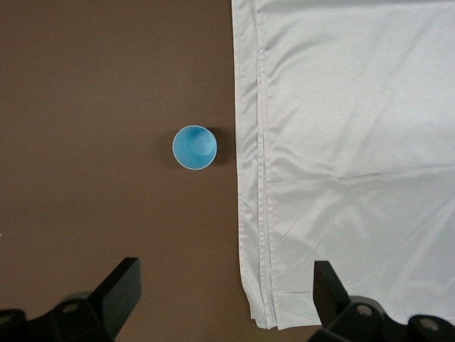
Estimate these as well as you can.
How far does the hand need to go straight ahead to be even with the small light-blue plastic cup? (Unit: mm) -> 432 millimetres from the fingertips.
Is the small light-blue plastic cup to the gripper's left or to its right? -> Left, judging by the image.
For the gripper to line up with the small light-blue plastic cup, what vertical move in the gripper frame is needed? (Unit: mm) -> Moving 61 millimetres up aligns it.
